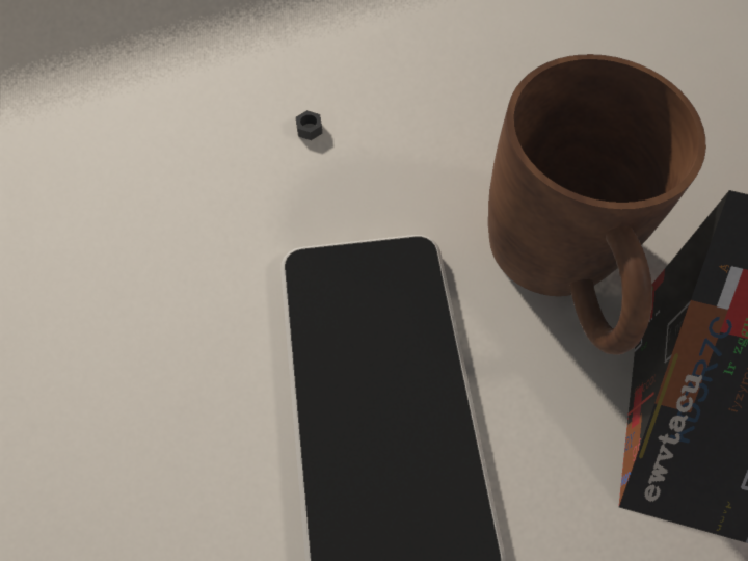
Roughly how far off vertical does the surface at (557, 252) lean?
3°.
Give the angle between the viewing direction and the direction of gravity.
28°.
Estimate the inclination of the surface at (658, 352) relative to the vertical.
0°.
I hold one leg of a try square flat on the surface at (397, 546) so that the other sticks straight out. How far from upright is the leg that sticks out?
0°.
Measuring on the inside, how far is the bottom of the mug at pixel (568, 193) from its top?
0.079 metres.
